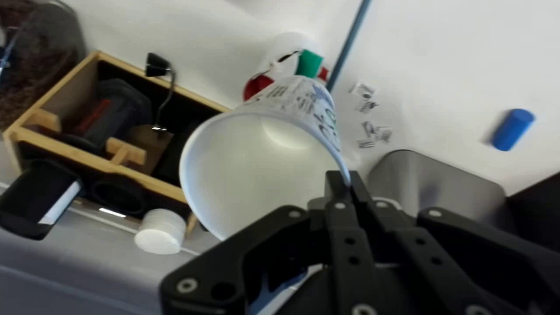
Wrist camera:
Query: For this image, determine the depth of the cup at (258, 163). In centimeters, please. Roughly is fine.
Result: 21 cm
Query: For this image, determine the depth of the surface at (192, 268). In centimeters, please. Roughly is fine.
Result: 9 cm
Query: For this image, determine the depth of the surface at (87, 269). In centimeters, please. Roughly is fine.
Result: 45 cm
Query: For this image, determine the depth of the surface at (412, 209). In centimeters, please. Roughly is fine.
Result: 46 cm
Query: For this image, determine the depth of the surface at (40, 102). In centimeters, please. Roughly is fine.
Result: 42 cm
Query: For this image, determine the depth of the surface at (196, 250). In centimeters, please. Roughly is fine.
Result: 52 cm
